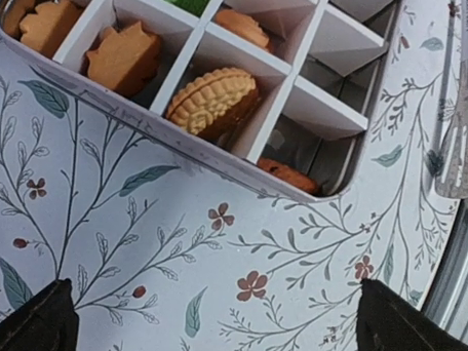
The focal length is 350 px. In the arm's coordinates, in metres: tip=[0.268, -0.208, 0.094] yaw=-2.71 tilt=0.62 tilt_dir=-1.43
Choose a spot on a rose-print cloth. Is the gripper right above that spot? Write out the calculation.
Rose-print cloth: pixel (203, 275)
Where the gripper would land: (182, 245)
Gap right in the image ≈ 0.012 m
Gap up in the image ≈ -0.018 m
Image right, in the arm's axes = (cos(yaw), sin(yaw)) = (cos(-2.71), sin(-2.71)) = (-0.908, -0.418)
Image up, in the arm's axes = (-sin(yaw), cos(yaw)) = (0.418, -0.908)
Move = gap right · image right + gap up · image up = 0.012 · (-0.908, -0.418) + (-0.018) · (0.418, -0.908) = (-0.018, 0.011) m
Target = tip + move = (0.268, -0.208) + (-0.018, 0.011) = (0.250, -0.197) m
Distance to move = √((-0.018)² + 0.011²) = 0.021 m
Lined up (within 0.02 m)? 0.021 ≥ 0.02, so no
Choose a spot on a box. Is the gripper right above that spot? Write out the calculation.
Box: pixel (332, 31)
Where the gripper would land: (182, 245)
Gap right in the image ≈ 0.073 m
Gap up in the image ≈ 0.113 m
Image right, in the arm's axes = (cos(yaw), sin(yaw)) = (cos(-2.71), sin(-2.71)) = (-0.908, -0.418)
Image up, in the arm's axes = (-sin(yaw), cos(yaw)) = (0.418, -0.908)
Move = gap right · image right + gap up · image up = 0.073 · (-0.908, -0.418) + 0.113 · (0.418, -0.908) = (-0.019, -0.133) m
Target = tip + move = (0.268, -0.208) + (-0.019, -0.133) = (0.249, -0.341) m
Distance to move = √((-0.019)² + (-0.133)²) = 0.134 m
Lined up (within 0.02 m)? 0.134 ≥ 0.02, so no
